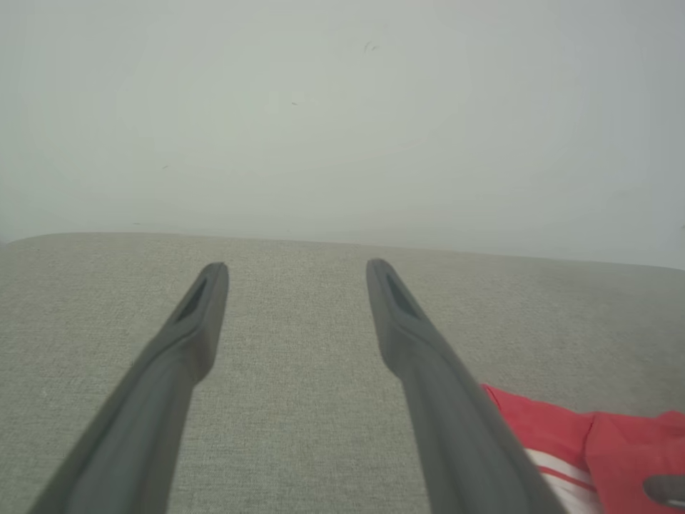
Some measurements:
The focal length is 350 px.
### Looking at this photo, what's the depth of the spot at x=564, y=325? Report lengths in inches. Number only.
14.9

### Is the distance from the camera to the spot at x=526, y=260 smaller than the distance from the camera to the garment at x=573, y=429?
No.

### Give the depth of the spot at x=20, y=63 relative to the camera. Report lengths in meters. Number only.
0.457

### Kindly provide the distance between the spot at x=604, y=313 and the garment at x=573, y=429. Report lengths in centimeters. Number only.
20.6

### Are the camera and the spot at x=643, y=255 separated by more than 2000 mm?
No.

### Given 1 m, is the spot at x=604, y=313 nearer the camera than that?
Yes.

